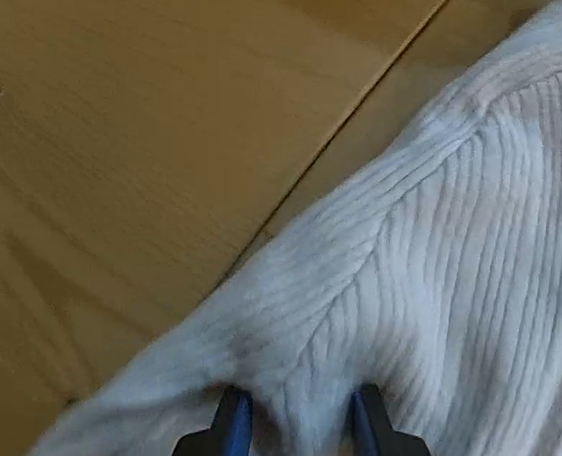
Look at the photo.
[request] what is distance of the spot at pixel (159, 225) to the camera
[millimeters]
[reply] 124
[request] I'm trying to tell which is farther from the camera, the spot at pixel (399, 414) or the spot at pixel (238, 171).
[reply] spot at pixel (238, 171)
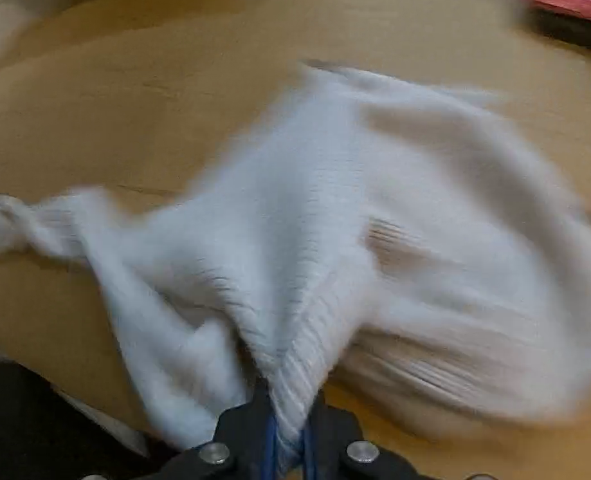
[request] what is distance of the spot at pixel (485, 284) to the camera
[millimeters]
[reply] 205
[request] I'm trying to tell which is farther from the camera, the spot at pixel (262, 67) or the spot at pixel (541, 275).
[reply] spot at pixel (262, 67)
